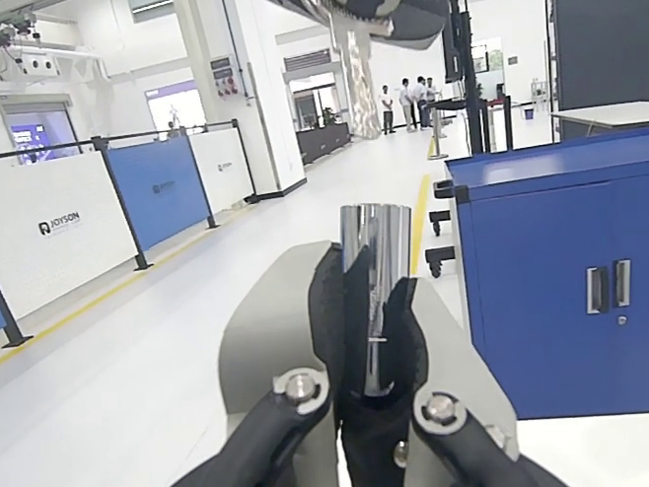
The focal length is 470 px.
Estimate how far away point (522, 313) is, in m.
1.102
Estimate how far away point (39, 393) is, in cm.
228.0
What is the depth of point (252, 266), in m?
3.581
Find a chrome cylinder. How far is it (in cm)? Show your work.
Location: (373, 233)
Opposite edges: (375, 204), (375, 396)
Size in the image = 396 - 204 = 192 px
Physical size ≈ 4.8 cm
Distance = focal length * physical size / size in the image = 470 * 4.8 / 192 = 11.8 cm
